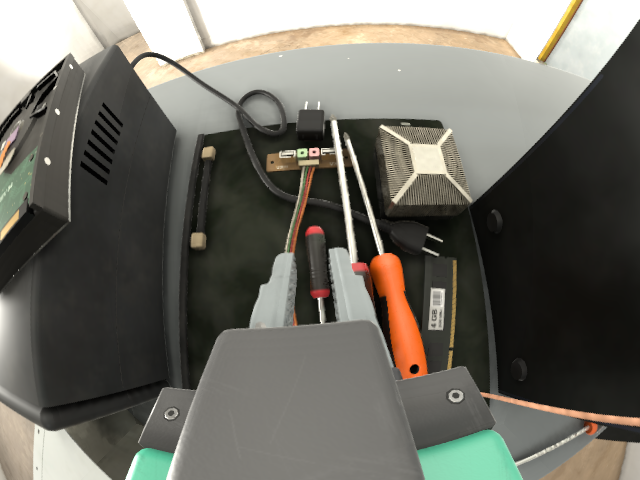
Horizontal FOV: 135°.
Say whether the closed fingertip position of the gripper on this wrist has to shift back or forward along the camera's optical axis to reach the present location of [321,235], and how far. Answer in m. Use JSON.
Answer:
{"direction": "forward", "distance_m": 0.045}

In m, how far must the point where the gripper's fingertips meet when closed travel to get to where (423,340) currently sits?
0.11

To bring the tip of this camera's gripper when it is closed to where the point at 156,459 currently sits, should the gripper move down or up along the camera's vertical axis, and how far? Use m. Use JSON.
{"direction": "down", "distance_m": 0.032}

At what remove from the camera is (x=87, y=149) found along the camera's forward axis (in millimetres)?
127

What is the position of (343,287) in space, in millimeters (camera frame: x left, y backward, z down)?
(-11, -120, 21)

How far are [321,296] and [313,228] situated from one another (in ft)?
0.17

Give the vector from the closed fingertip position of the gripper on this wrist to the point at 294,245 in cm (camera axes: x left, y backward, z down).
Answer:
(1.6, -5.5, -1.0)

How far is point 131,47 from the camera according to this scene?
156.6cm

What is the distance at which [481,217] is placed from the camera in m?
0.21

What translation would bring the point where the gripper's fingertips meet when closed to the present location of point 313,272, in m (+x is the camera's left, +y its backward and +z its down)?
(0.000, -0.038, 0.011)

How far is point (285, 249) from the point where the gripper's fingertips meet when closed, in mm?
60

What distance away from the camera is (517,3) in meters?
1.07

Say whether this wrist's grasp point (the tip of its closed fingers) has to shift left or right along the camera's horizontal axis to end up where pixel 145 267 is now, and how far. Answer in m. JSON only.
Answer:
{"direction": "left", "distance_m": 0.140}

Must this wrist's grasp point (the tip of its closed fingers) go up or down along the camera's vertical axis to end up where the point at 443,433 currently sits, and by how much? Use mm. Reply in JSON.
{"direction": "down", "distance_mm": 25}

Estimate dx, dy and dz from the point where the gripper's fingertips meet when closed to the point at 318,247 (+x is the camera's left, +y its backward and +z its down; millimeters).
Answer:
(-4, -41, -8)

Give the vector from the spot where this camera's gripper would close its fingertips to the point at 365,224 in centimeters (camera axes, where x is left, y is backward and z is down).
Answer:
(-4.3, -6.0, -2.7)

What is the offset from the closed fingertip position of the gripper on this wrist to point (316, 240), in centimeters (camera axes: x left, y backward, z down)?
(-0.2, -4.2, -1.4)

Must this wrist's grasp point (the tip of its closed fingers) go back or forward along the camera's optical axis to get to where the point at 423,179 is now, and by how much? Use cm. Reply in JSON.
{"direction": "forward", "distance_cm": 2.4}
